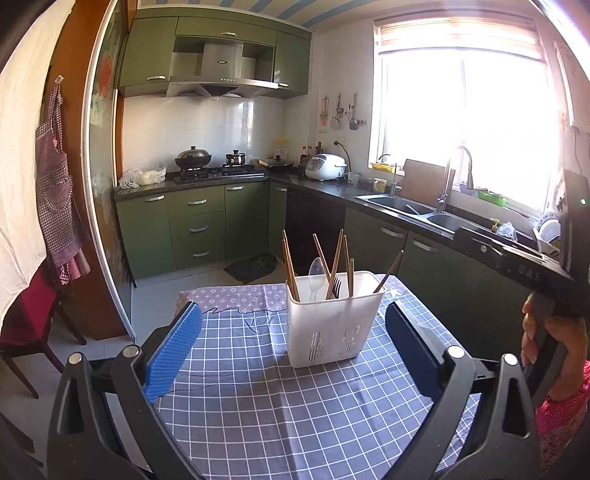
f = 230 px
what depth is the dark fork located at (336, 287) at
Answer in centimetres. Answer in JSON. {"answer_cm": 34}
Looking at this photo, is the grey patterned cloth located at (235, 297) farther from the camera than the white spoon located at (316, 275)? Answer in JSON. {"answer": true}
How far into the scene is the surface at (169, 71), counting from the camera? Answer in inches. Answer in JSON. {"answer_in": 47}
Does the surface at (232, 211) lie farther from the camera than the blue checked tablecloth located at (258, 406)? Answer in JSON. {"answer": true}
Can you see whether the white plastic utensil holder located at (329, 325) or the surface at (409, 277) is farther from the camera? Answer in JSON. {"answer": "surface at (409, 277)"}
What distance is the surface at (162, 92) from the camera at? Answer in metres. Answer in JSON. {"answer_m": 1.47}
